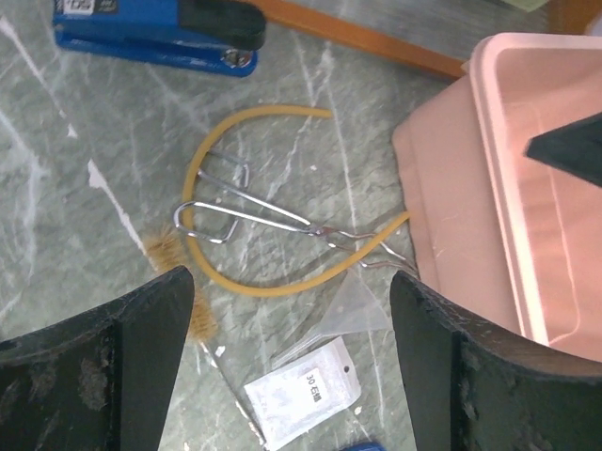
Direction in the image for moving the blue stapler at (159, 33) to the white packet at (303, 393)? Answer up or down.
down

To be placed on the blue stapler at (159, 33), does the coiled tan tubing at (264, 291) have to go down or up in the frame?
up

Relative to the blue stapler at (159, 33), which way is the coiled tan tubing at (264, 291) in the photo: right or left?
right

